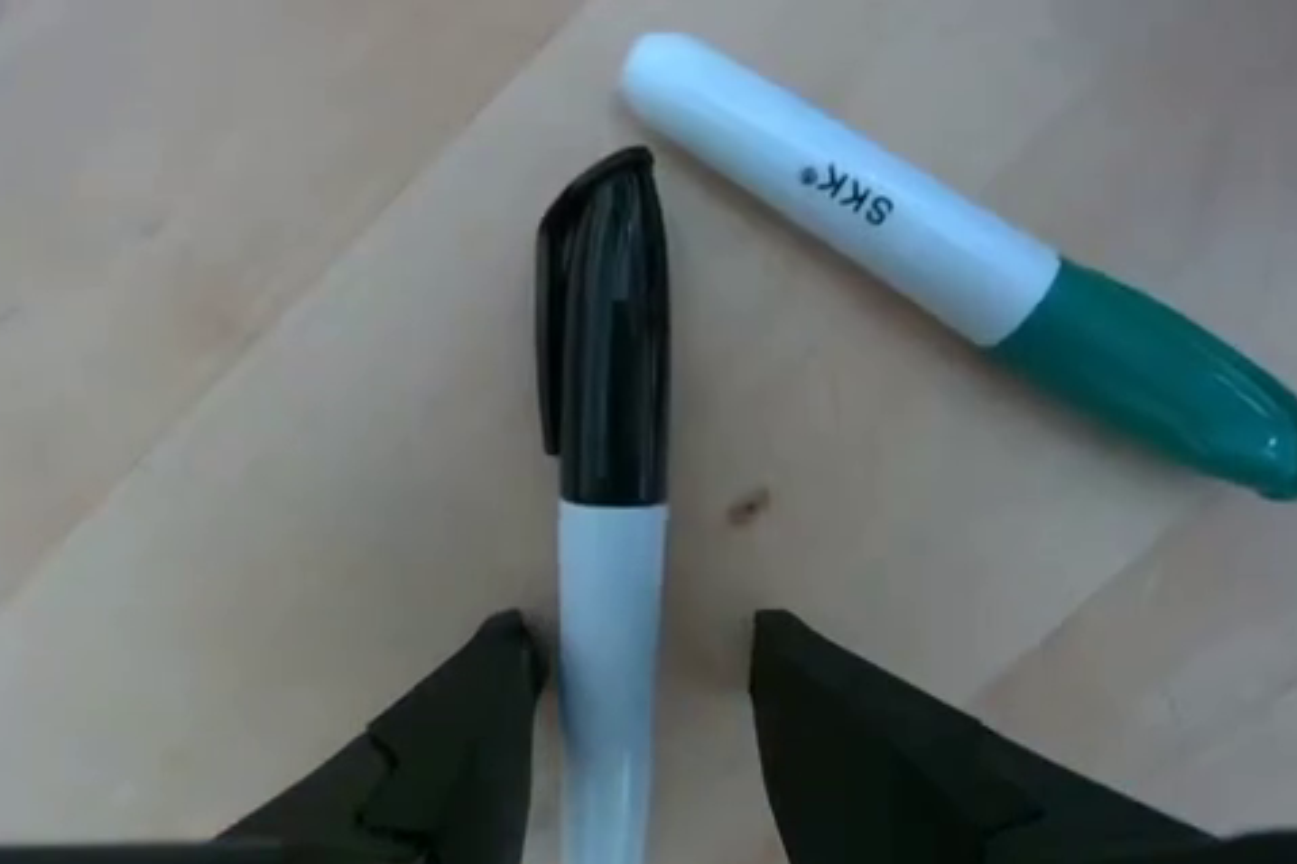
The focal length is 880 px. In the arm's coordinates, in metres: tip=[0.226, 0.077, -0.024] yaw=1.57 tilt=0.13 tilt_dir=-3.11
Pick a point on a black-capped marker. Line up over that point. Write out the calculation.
Black-capped marker: pixel (602, 502)
Spot straight below the gripper: (629, 649)
Offset right in the picture ≈ -0.004 m
Offset up in the picture ≈ 0.022 m
Picture right, in the arm's axes = (cos(yaw), sin(yaw)) = (cos(1.57), sin(1.57)) = (0.001, 1.000)
Picture up, in the arm's axes = (-sin(yaw), cos(yaw)) = (-1.000, 0.001)
Move = offset right × picture right + offset up × picture up = -0.004 × (0.001, 1.000) + 0.022 × (-1.000, 0.001) = (-0.022, -0.004) m
New position = tip + move = (0.226, 0.077) + (-0.022, -0.004) = (0.204, 0.073) m
Distance to move = √((-0.022)² + (-0.004)²) = 0.022 m
Already lined up (within 0.02 m)? 0.022 ≥ 0.02, so no
